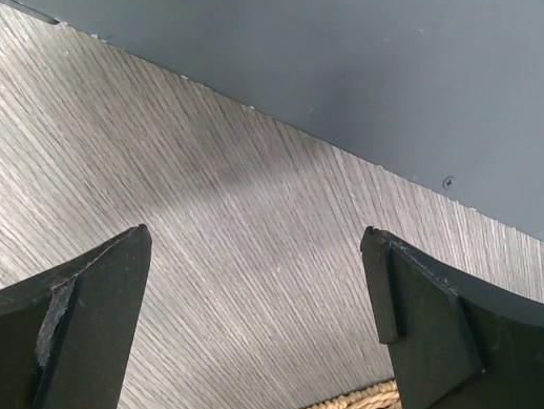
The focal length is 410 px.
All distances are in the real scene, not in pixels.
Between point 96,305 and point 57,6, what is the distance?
0.238ft

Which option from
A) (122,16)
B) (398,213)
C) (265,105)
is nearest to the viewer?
(122,16)

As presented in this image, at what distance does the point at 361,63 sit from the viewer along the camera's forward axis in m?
0.126

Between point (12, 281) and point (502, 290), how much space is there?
0.567 feet

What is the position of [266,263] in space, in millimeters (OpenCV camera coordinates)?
(-3, 29, 204)

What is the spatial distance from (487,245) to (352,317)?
9.7 centimetres

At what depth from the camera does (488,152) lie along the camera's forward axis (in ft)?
0.530

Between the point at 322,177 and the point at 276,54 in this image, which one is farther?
the point at 322,177

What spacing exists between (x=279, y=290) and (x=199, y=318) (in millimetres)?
43

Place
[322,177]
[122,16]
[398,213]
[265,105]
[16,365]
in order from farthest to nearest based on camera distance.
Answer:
[398,213] → [322,177] → [265,105] → [122,16] → [16,365]

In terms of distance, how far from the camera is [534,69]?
0.151 metres

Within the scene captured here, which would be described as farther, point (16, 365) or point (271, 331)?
point (271, 331)

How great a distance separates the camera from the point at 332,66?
12.3 cm

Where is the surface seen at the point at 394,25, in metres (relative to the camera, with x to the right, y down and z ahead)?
(0.038, -0.055, 0.125)

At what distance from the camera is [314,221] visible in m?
0.203

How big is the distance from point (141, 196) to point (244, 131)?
50 millimetres

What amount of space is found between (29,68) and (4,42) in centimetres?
1.0

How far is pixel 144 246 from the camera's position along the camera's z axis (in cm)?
14.1

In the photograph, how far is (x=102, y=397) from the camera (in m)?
0.108

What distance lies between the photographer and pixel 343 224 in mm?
210

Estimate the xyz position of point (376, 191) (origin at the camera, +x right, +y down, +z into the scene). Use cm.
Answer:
(5.3, -0.6, 20.8)

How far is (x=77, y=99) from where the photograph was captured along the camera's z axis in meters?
0.143
